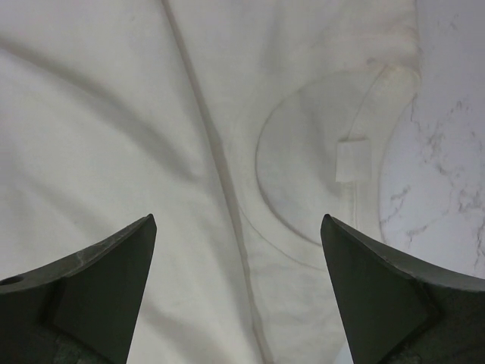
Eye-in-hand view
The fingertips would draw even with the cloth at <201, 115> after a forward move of 11.9 centimeters.
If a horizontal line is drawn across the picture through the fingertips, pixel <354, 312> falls below it.
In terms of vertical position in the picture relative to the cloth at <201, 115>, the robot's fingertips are further down.
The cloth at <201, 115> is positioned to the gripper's left.
